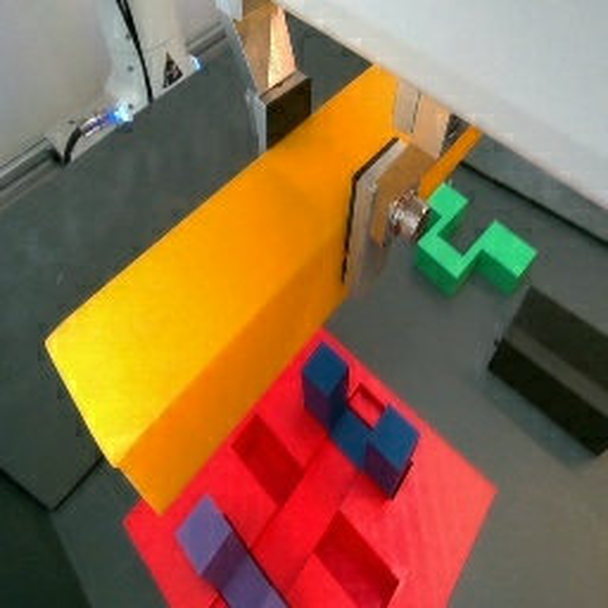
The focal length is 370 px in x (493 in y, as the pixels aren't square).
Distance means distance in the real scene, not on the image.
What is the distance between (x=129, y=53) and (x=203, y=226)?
1.661 feet

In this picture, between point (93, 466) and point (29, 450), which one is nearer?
point (29, 450)

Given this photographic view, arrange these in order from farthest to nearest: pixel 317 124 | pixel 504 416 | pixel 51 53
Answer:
pixel 51 53 → pixel 504 416 → pixel 317 124

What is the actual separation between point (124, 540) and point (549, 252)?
578 mm

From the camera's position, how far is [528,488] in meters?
0.365

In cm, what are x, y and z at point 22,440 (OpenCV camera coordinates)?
(-27.2, 10.0, 36.5)

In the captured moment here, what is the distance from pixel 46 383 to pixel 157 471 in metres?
0.342

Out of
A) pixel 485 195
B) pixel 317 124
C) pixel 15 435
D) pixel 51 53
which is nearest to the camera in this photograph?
pixel 317 124

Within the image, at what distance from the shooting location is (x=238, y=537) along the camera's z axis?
0.969ft

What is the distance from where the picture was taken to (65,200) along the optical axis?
383 millimetres

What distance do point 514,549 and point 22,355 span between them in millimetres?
492

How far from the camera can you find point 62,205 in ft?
1.252

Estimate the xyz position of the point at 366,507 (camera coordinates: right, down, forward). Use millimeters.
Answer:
(60, 128, 316)

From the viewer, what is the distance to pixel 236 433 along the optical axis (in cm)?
35.1

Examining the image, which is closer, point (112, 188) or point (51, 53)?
point (112, 188)

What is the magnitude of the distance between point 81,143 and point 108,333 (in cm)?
62.7

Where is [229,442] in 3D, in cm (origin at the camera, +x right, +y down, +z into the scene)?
(-6.3, 9.6, 34.8)

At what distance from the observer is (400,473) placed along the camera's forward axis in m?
0.278

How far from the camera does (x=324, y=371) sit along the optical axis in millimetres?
316

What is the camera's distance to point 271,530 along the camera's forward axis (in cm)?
32.2

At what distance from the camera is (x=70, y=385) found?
0.334 feet

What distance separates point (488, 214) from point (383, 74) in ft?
1.440

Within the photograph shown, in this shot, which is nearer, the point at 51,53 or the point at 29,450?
the point at 29,450
